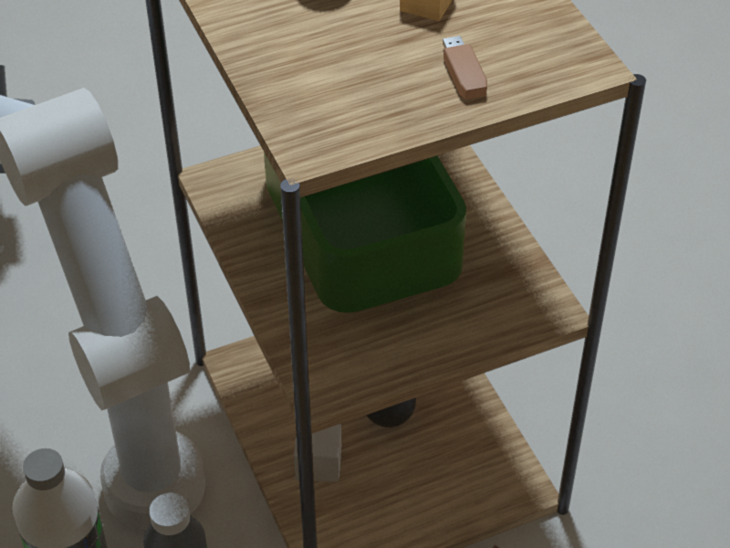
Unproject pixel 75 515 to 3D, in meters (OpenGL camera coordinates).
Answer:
(-0.225, -0.187, -1.163)

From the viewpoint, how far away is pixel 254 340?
1431 millimetres

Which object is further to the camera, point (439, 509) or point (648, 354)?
point (648, 354)

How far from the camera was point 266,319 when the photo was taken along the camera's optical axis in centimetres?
113.3

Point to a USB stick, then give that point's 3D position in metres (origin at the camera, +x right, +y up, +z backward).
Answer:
(464, 68), at (0.063, 0.129, -0.941)

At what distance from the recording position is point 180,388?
55.45 inches

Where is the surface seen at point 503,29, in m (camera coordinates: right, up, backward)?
(0.091, 0.160, -0.983)

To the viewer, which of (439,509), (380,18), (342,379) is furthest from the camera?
(439,509)

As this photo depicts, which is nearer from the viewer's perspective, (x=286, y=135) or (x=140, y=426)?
(x=286, y=135)

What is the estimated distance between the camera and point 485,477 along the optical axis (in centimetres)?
132.7

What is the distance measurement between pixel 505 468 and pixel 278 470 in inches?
7.91

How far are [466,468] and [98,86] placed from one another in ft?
2.16

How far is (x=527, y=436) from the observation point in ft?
4.50

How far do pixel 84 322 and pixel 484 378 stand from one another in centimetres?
40.8

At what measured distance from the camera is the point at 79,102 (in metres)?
1.12

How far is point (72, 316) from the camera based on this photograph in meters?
1.47

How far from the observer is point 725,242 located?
5.024 ft

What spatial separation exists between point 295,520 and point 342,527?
4.2cm
